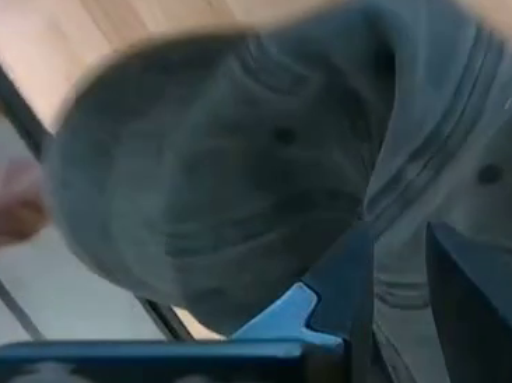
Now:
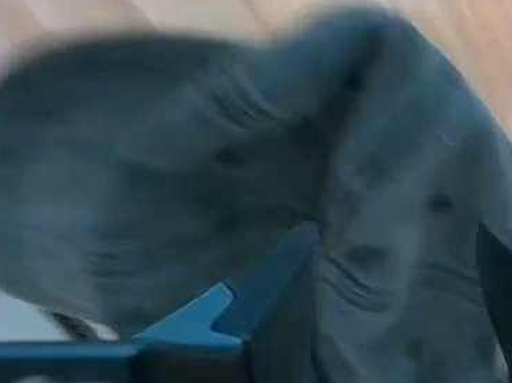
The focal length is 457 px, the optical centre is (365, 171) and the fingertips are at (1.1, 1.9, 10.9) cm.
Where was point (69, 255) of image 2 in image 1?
[152, 241]
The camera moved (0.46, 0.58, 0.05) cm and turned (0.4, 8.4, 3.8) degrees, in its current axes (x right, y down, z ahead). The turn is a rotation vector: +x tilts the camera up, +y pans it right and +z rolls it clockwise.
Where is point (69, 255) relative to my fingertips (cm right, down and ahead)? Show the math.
Match in image 1: (152, 241)
Lens distortion: small
With the camera's turn undone = (152, 241) rotated by (-0.4, -8.4, -3.8) degrees = (69, 268)
Shift in y = 268 - 255 = 13 px
Pixels from centre = 268 - 171 = 97 px
Depth = (focal length · move down - pixels from centre · move ahead) / shift = (457 · 0.58 - 97 · 0.05) / 13 = (265.06 - 4.85) / 13 = 260.21 / 13 = 20.0 cm
Right of the camera = (x - centre x) · depth / focal length = (69 - 365) · 20.0 / 457 = -13.0 cm
Down from the camera = (y - centre y) · depth / focal length = (255 - 171) · 20.0 / 457 = 3.7 cm
From the fingertips = (right, down, depth) - fingertips = (-13.0, 3.7, 20.0) - (1.1, 1.9, 10.9) = (-14.1, 1.8, 9.1) cm
If I closed now, would that point be between the fingertips? no
